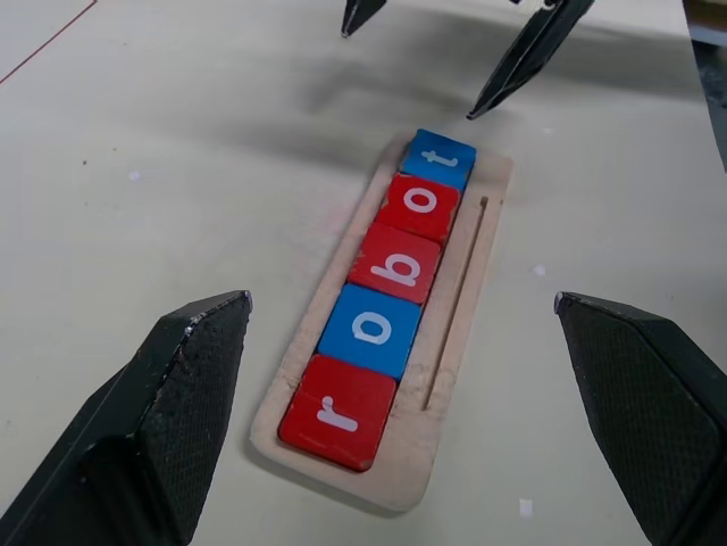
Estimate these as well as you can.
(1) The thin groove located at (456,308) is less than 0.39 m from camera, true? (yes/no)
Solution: Yes
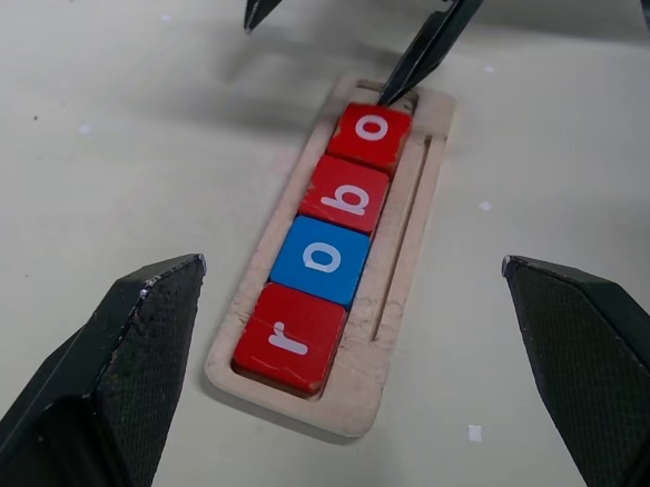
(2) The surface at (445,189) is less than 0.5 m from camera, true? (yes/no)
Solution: Yes
